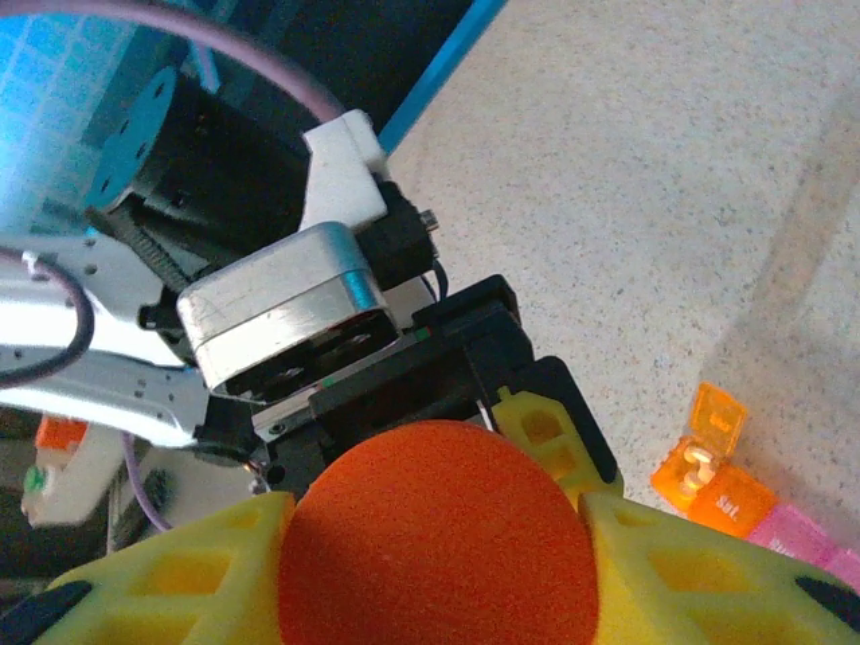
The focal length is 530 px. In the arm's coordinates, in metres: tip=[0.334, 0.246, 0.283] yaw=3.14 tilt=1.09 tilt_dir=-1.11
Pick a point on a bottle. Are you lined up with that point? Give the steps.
Bottle: at (437, 524)
Spot straight below the gripper: (439, 523)
Error right in the image ≈ 0.010 m
Error up in the image ≈ -0.001 m
Image right, in the arm's axes = (cos(yaw), sin(yaw)) = (cos(3.14), sin(3.14)) = (-1.000, 0.002)
Image up, in the arm's axes = (-sin(yaw), cos(yaw)) = (-0.002, -1.000)
Move = error right × image right + error up × image up = 0.010 × (-1.000, 0.002) + (-0.001) × (-0.002, -1.000) = (-0.010, 0.001) m
Target = tip + move = (0.334, 0.246) + (-0.010, 0.001) = (0.324, 0.247) m
Distance to move = √((-0.010)² + 0.001²) = 0.010 m
Lined up (within 0.02 m)? 0.010 < 0.02, so yes
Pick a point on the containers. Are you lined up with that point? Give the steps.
Containers: at (723, 473)
Spot straight below the gripper: (439, 523)
Error right in the image ≈ -0.010 m (measured in the arm's xy plane; from this camera angle, the point appears right of the landing spot)
Error up in the image ≈ 0.046 m
Image right, in the arm's axes = (cos(yaw), sin(yaw)) = (cos(3.14), sin(3.14)) = (-1.000, 0.002)
Image up, in the arm's axes = (-sin(yaw), cos(yaw)) = (-0.002, -1.000)
Move = error right × image right + error up × image up = -0.010 × (-1.000, 0.002) + 0.046 × (-0.002, -1.000) = (0.010, -0.046) m
Target = tip + move = (0.334, 0.246) + (0.010, -0.046) = (0.344, 0.200) m
Distance to move = √(0.010² + (-0.046)²) = 0.047 m
Lined up (within 0.02 m)? 0.047 ≥ 0.02, so no
